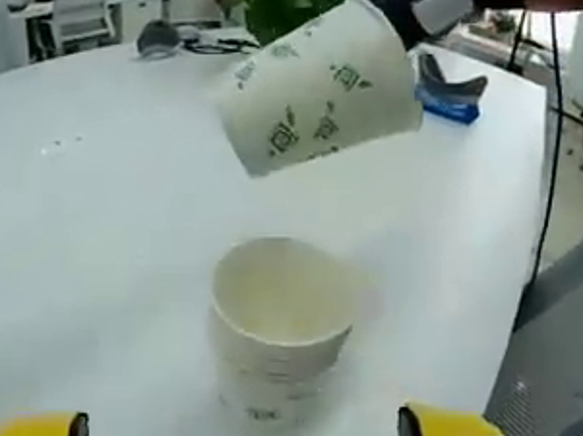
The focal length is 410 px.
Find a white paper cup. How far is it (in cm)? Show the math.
Location: (281, 293)
Opposite edges: (212, 325), (347, 335)
Size in the image = sqrt((347 - 212)**2 + (335 - 325)**2) = 135 px
True size ~ 6.2 cm
Distance = focal length * true size / size in the image = 410 * 6.2 / 135 = 18.8 cm
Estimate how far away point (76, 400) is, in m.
0.246
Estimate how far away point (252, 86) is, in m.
0.168
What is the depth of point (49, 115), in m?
0.654
